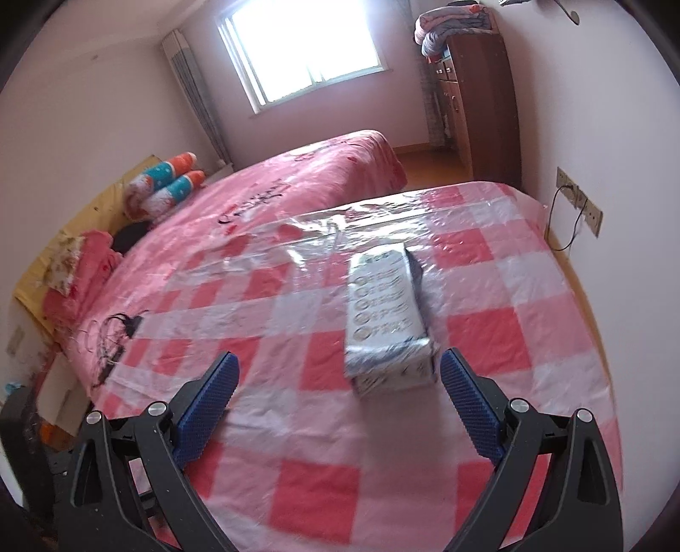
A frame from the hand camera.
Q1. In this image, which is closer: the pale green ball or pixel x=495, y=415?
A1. This photo doesn't show any pale green ball.

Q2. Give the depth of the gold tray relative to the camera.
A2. I don't see a gold tray.

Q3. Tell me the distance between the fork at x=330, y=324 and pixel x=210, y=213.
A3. I can't find the fork in this picture.

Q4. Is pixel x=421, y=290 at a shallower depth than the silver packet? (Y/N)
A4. N

